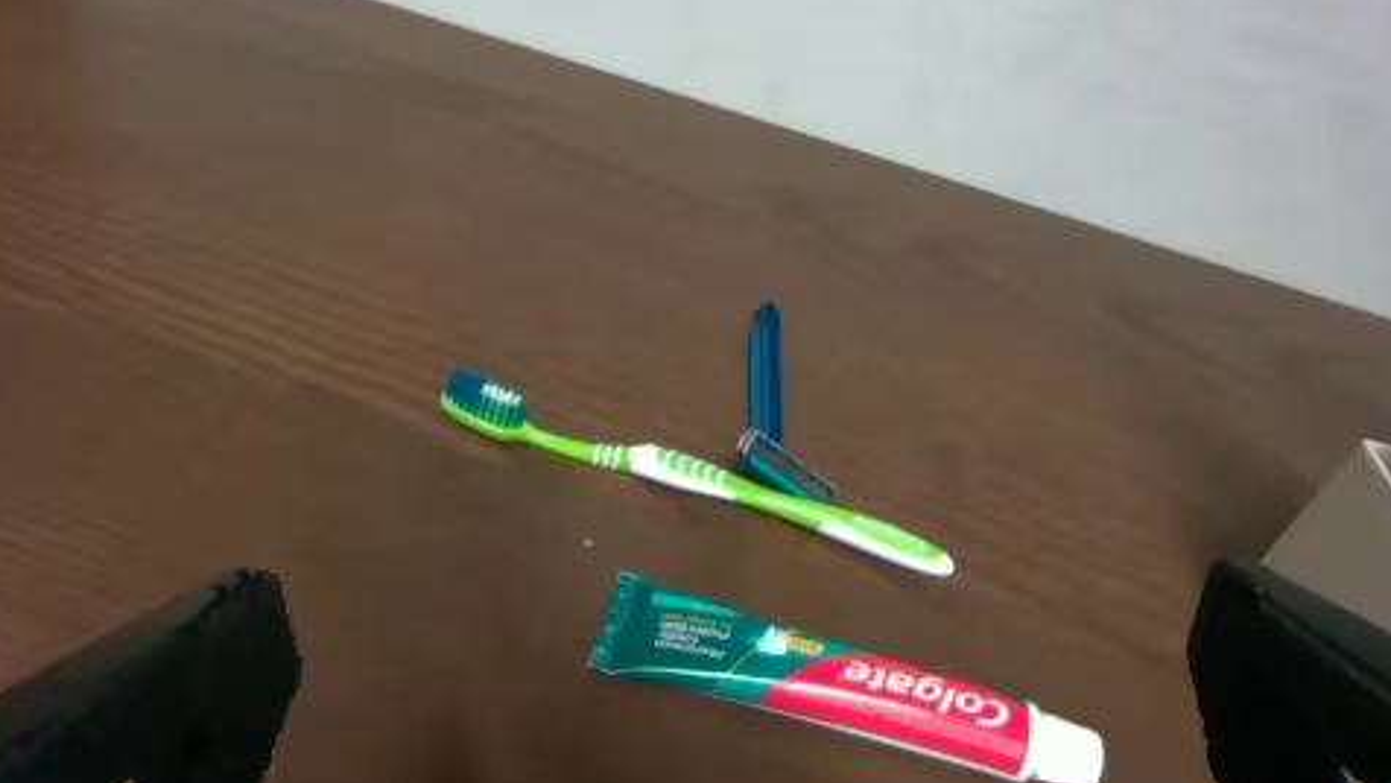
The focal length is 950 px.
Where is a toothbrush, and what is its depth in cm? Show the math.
Pixel: (483, 404)
Edges: (447, 391), (946, 574)
Span in pixels = sqrt((946 - 447)^2 + (574 - 391)^2) = 531 px
True span ≈ 18.4 cm
Distance = focal length * true span / span in pixels = 950 * 18.4 / 531 = 32.9 cm
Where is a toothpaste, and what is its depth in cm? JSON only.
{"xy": [676, 641], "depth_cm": 26.8}
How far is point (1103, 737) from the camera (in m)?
0.289
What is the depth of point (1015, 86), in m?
0.577
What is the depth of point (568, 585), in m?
0.287
